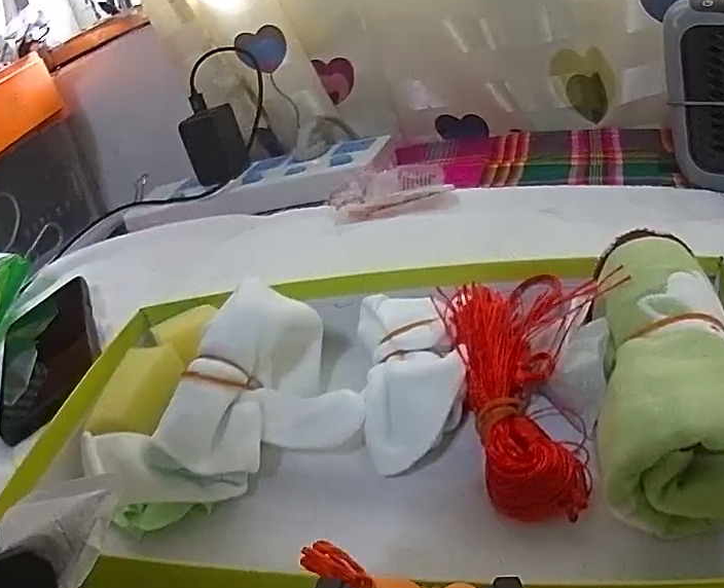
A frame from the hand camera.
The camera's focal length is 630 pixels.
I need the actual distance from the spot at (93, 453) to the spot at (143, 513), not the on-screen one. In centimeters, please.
Looks like 2.9 centimetres.
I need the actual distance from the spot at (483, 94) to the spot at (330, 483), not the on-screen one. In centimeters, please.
Looks like 41.4 centimetres.
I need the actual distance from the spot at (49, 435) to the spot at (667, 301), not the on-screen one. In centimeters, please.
Looks like 24.7 centimetres.
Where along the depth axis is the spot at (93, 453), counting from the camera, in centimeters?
That's 20.7 centimetres.
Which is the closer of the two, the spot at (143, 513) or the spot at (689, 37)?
That would be the spot at (143, 513).
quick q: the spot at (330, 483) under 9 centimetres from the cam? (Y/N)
N
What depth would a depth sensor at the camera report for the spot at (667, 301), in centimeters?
Looks like 18.7 centimetres.
